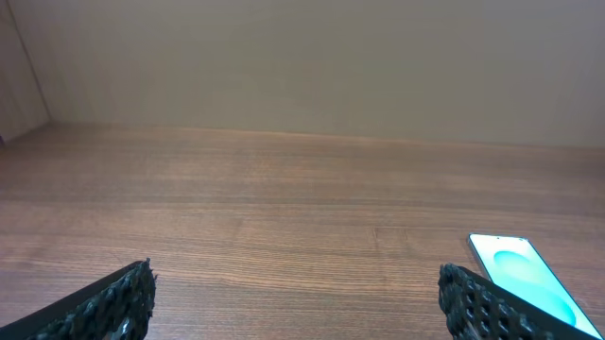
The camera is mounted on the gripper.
Q1. The point at (426, 104) is how far from the camera? No need to be exact.
A1. About 59 centimeters.

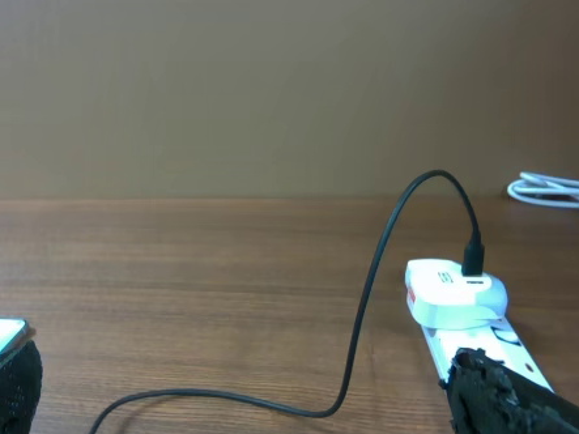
Q2. The point at (203, 318) is how far from the camera? No need to be exact.
A2. About 39 centimeters.

